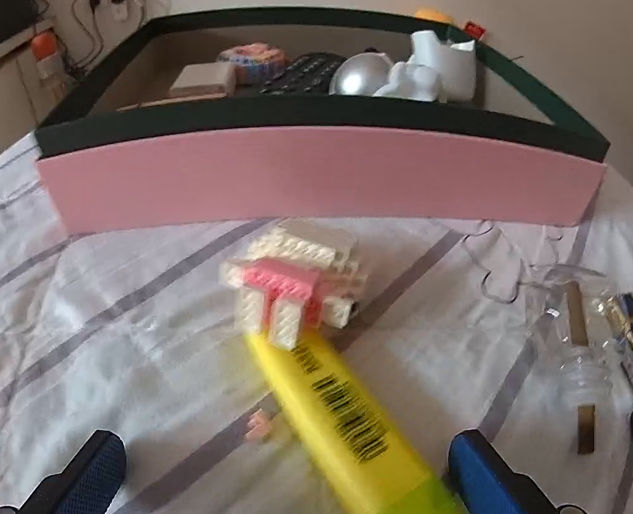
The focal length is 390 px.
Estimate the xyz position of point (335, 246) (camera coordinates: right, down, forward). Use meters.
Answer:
(0.006, -0.003, 0.129)

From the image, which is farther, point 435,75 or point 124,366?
point 435,75

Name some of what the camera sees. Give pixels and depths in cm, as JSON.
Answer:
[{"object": "yellow highlighter", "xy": [357, 443], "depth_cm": 9.5}, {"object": "round bench", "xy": [39, 348], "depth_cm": 11.8}, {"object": "pink box", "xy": [319, 189], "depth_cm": 16.9}, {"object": "pink-and-white brick toy", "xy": [293, 291], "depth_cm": 11.3}]

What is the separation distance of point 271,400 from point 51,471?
7.6 cm

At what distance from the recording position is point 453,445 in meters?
0.100

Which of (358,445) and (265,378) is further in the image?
(265,378)

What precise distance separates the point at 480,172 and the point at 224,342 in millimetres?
134

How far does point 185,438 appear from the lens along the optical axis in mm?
102

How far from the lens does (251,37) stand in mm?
311

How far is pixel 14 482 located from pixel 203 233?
12.5 centimetres

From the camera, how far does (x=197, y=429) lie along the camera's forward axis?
0.344 ft

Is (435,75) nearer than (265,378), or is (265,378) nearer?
(265,378)

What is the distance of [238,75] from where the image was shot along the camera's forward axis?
0.270 meters

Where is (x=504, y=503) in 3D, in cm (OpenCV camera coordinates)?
(4.5, 5.3, 6.8)

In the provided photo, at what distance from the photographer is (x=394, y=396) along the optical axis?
0.390ft

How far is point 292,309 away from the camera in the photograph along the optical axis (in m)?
0.112

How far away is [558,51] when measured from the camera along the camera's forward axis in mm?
1184

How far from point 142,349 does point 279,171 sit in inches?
3.48
